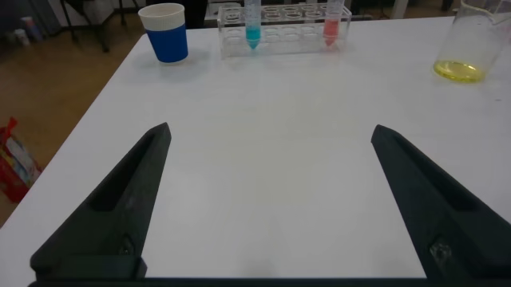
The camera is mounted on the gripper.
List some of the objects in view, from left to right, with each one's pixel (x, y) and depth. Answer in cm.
- blue and white paper cup: [164, 24], 42.7 cm
- test tube with blue liquid: [256, 28], 46.7 cm
- clear plastic tube rack: [298, 28], 49.9 cm
- test tube with red liquid: [329, 25], 46.8 cm
- glass beaker: [480, 29], 35.5 cm

